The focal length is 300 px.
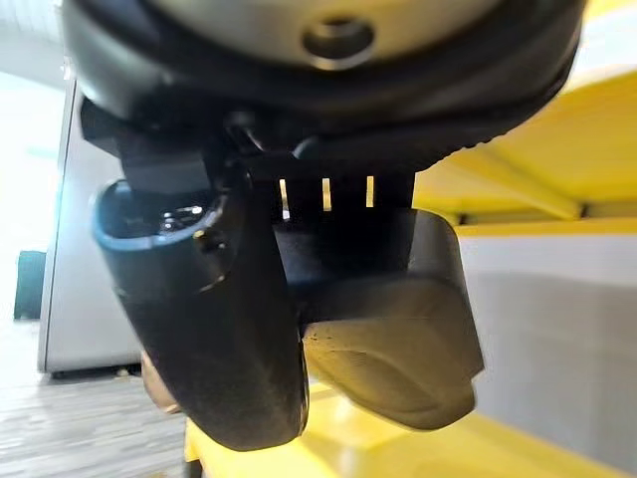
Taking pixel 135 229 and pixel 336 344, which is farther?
pixel 336 344

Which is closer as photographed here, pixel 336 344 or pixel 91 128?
pixel 91 128

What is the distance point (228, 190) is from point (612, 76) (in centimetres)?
16.6

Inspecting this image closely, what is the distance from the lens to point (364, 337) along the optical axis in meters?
0.092

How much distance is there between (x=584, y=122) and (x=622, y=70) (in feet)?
0.146

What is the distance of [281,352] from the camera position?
0.079 m

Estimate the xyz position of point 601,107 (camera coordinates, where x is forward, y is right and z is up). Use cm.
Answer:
(14.2, 13.8, 7.0)

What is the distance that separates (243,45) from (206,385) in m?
0.073

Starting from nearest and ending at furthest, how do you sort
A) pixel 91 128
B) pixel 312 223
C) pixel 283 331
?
pixel 91 128, pixel 283 331, pixel 312 223

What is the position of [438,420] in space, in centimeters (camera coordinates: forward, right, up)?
(12.3, 5.0, -6.9)

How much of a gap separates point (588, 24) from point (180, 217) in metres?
0.190

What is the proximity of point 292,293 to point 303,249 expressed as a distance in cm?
1.8

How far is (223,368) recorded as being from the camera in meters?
0.072

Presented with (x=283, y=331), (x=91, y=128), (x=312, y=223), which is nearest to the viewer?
(x=91, y=128)

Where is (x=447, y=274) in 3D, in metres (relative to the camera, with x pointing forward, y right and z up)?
(0.088, 0.038, -0.007)

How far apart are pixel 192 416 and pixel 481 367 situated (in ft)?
0.318

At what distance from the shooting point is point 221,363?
7.1 centimetres

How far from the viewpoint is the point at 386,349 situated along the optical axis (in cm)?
9.5

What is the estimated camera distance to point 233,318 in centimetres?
6.6

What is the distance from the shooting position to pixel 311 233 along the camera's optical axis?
10.7 cm

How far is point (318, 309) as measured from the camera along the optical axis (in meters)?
0.088

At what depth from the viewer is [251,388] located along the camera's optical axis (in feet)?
0.254

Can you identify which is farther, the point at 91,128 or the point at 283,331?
the point at 283,331
